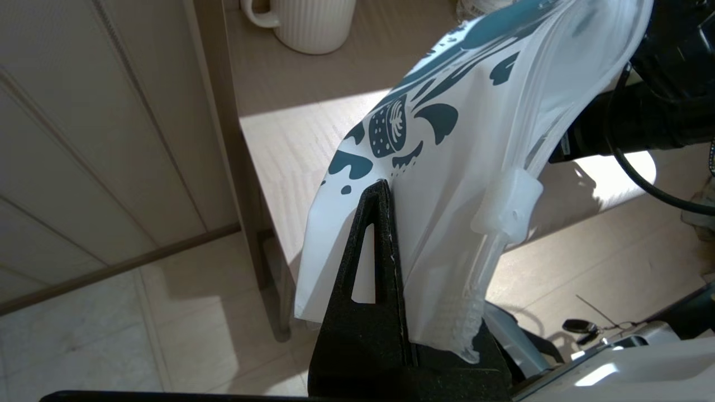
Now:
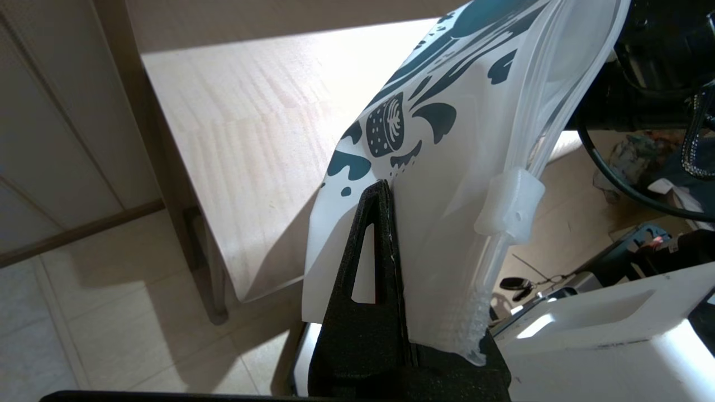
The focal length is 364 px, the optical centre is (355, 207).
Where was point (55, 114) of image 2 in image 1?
[163, 153]
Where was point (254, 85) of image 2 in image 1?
[327, 140]
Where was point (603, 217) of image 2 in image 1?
[694, 256]
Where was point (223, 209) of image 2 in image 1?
[298, 248]
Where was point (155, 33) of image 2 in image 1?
[250, 99]
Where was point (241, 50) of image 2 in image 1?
[318, 110]
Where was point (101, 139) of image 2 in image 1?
[195, 172]
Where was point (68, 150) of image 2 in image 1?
[170, 181]
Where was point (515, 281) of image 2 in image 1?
[580, 324]
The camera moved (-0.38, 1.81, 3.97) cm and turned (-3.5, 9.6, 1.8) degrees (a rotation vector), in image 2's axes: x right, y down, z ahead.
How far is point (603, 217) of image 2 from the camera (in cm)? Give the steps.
Match in image 1: (694, 256)
Lens distortion: too large to triangulate
Depth by eye ≈ 159.9 cm
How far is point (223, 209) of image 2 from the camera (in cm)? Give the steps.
Match in image 1: (298, 248)
Lens distortion: small
With the camera's turn undone = (298, 248) rotated by (3.5, -9.6, -1.8) degrees = (235, 230)
Shift in y = 230 - 209 = 21 px
Pixels from centre = 230 - 207 = 23 px
Depth = (focal length · move down - pixels from centre · move ahead) / shift = (364 · 1.81 - 23 · 3.97) / 21 = (658.84 - 91.31) / 21 = 567.53 / 21 = 27.0 cm
